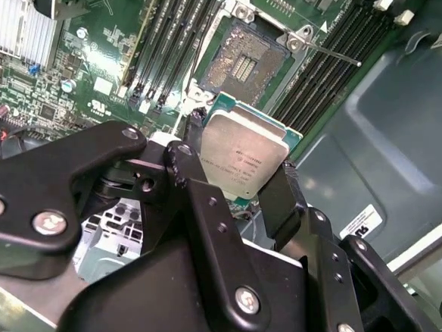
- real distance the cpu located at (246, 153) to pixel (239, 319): 3.8 inches
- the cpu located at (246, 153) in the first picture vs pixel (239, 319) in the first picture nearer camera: Pixel (239, 319) in the first picture
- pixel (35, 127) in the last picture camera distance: 10.3 inches
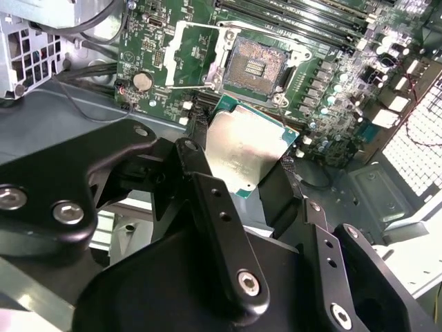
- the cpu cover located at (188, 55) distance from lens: 11.3 inches
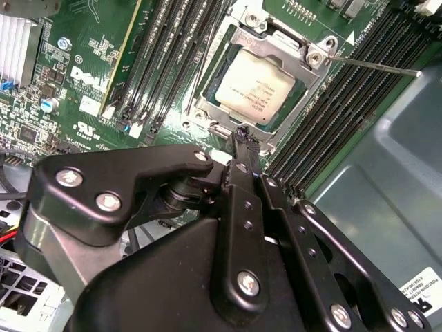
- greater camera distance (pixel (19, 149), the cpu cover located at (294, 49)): Pixel (19, 149)
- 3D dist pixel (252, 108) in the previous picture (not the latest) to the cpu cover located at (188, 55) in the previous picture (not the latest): 7.0 inches
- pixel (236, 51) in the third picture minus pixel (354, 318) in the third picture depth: 4.0 inches
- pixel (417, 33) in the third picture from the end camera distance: 8.4 inches
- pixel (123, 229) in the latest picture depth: 2.8 inches
